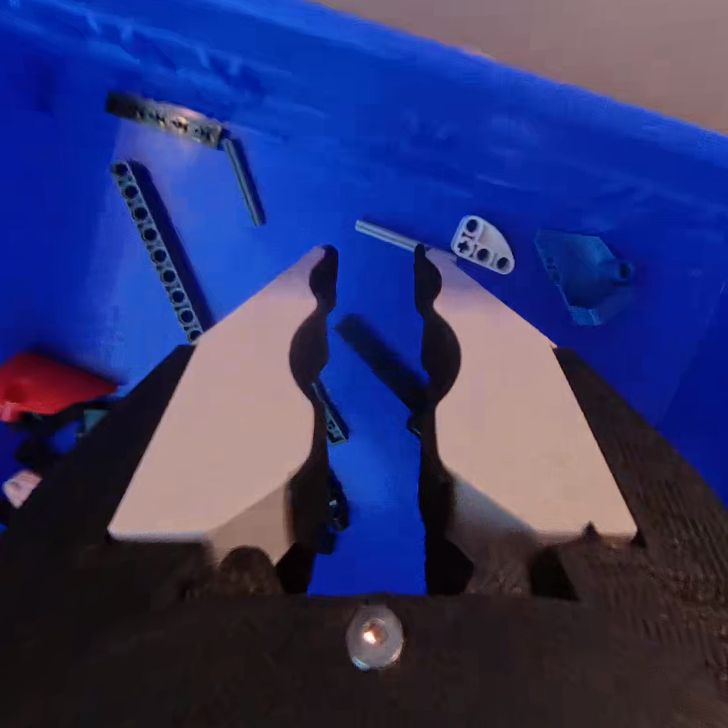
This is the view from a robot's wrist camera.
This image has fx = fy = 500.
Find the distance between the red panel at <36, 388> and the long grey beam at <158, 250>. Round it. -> The estimated distance from the long grey beam at <158, 250> to the red panel at <36, 388> is 7cm.
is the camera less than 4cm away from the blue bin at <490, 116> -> no
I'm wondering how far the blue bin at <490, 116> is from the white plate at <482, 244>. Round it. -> The blue bin at <490, 116> lies at a distance from the white plate at <482, 244> of about 9cm.
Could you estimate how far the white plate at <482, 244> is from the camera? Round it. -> From where the picture was taken, the white plate at <482, 244> is about 17cm away.
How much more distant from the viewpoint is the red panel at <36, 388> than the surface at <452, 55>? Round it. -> The depth of the red panel at <36, 388> minus the depth of the surface at <452, 55> comes out to 11cm.
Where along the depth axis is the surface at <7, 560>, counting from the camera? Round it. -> The surface at <7, 560> has a depth from the camera of 7cm.
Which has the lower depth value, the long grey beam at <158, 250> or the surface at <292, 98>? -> Out of the long grey beam at <158, 250> and the surface at <292, 98>, closest to the camera is the surface at <292, 98>.
